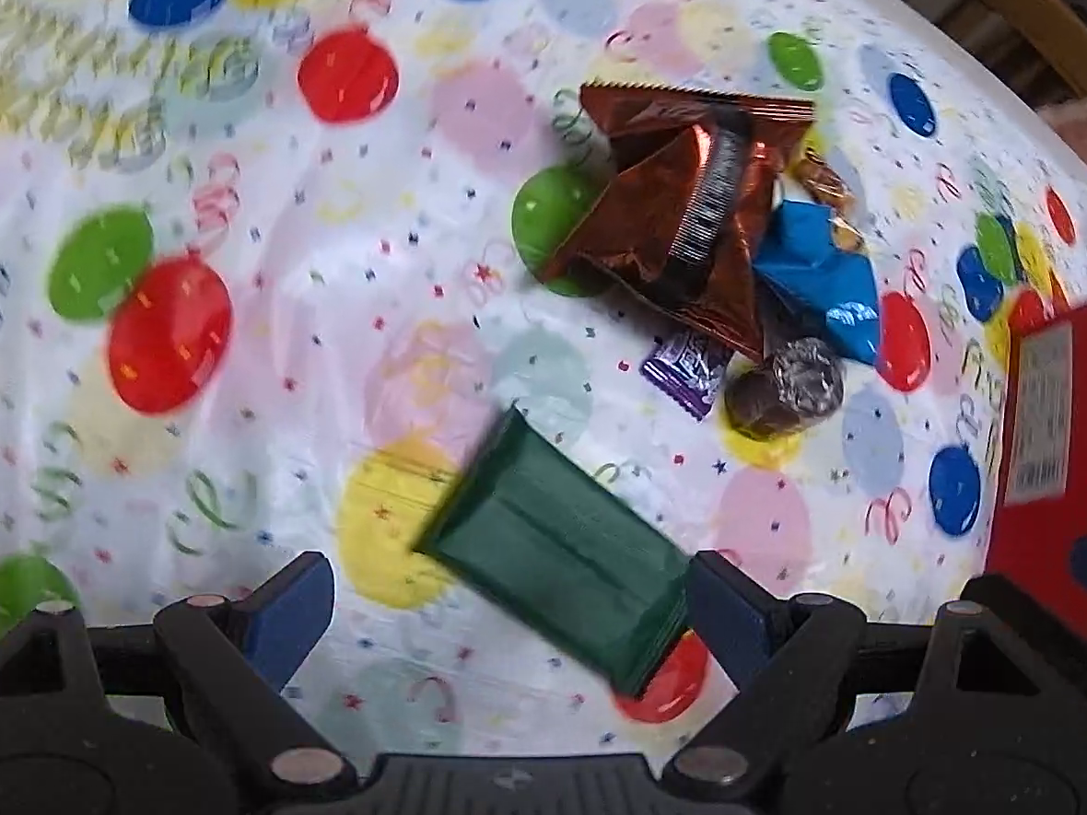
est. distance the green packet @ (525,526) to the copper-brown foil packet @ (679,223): 101 mm.
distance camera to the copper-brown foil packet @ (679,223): 199 mm.
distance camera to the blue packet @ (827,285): 223 mm.
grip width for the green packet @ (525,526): 46 mm.
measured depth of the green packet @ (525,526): 198 mm.
